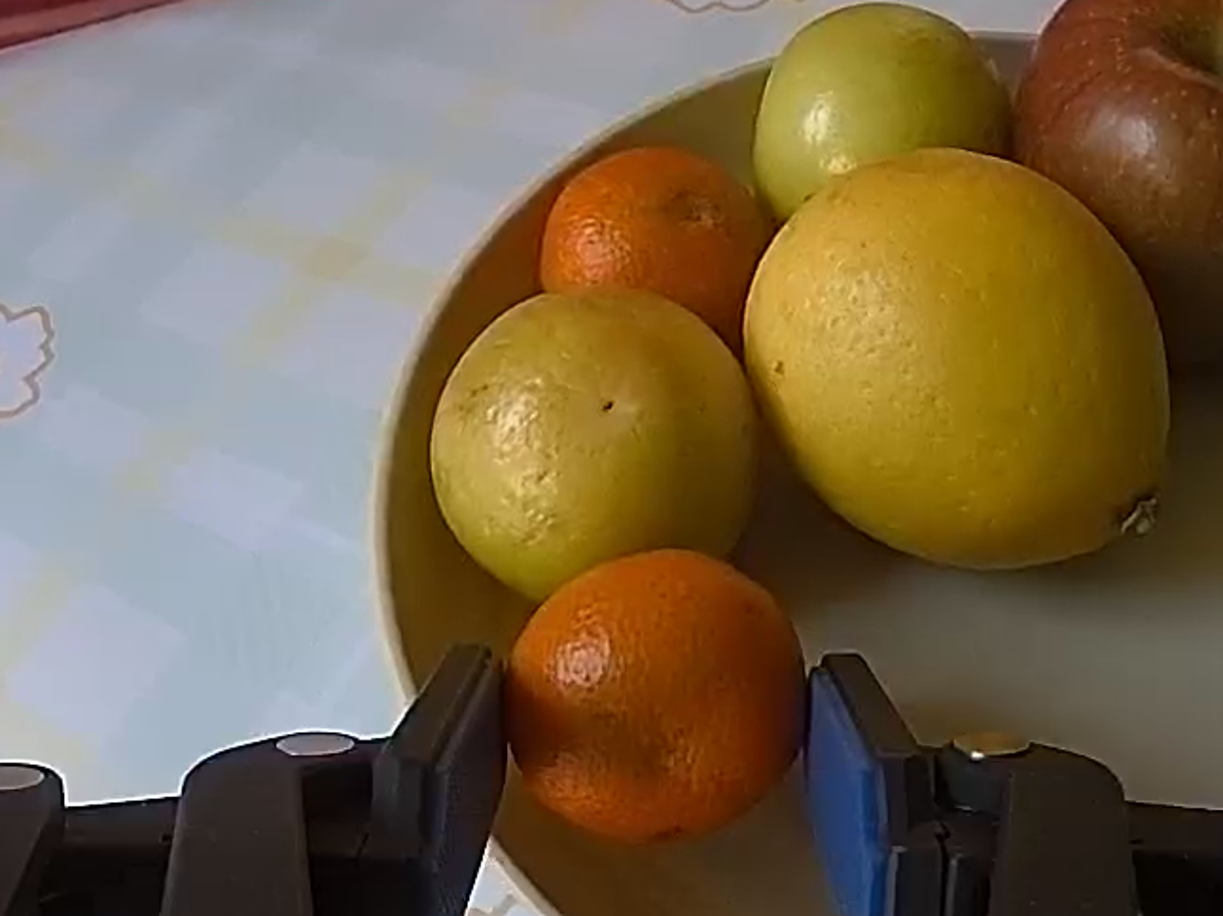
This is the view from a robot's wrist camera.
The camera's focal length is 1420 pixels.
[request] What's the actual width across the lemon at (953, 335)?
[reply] 0.055 m
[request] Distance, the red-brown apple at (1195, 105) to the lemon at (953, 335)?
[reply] 0.057 m
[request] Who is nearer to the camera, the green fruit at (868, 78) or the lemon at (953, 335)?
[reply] the lemon
